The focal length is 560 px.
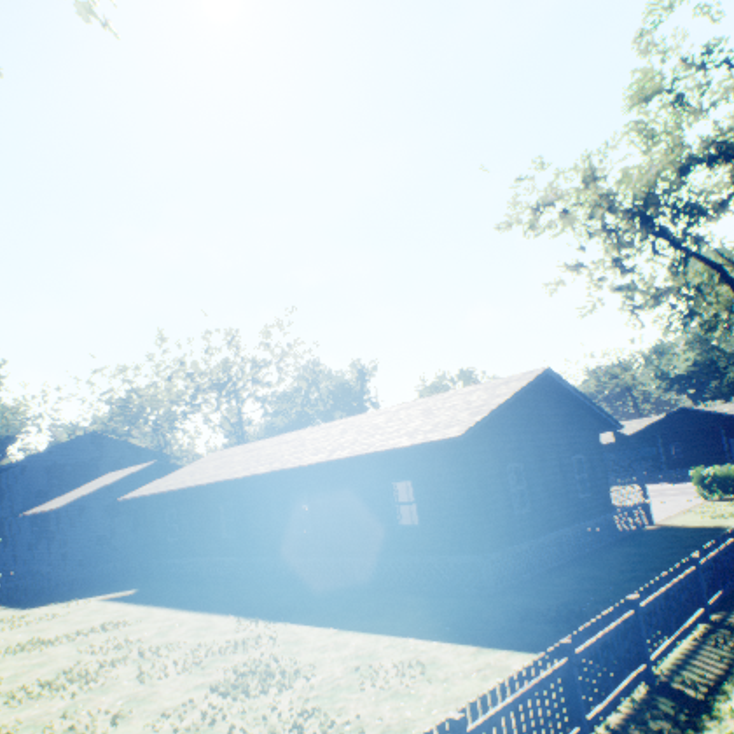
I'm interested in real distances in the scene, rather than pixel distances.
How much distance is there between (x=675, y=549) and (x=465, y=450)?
8.88 metres

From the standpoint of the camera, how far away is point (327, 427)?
25962 mm

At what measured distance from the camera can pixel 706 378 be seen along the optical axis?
254 ft

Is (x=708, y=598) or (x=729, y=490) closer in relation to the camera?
(x=708, y=598)

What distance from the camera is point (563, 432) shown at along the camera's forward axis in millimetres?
21694

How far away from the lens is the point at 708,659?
30.4 ft

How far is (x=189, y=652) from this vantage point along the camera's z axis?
1282 cm

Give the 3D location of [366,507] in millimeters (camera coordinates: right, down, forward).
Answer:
(-91, 4911, 18826)

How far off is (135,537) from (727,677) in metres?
30.3

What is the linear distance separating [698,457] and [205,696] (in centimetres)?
5936

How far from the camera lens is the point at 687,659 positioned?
9.36m

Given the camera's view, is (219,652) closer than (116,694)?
No

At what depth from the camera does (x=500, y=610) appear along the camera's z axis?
13780mm

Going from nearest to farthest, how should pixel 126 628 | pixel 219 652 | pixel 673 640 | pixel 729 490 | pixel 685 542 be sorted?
pixel 673 640
pixel 219 652
pixel 126 628
pixel 685 542
pixel 729 490

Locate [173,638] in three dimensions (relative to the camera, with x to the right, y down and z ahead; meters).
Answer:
(-5.39, 7.62, 14.41)

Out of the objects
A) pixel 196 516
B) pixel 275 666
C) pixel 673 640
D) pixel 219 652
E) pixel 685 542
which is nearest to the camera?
pixel 673 640

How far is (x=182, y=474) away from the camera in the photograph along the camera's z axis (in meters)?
28.8

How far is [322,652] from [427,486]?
6.72 meters

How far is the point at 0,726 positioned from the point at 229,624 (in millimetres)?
6929

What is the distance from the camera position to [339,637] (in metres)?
12.9

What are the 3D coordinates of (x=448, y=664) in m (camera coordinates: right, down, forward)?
(1.50, 5.64, 10.18)

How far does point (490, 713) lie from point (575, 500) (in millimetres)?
16970

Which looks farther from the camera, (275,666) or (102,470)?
(102,470)
